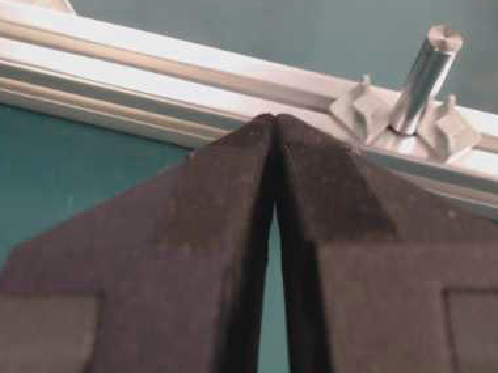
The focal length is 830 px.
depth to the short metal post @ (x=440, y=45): 10.9 in
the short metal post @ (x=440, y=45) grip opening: 0.5 in
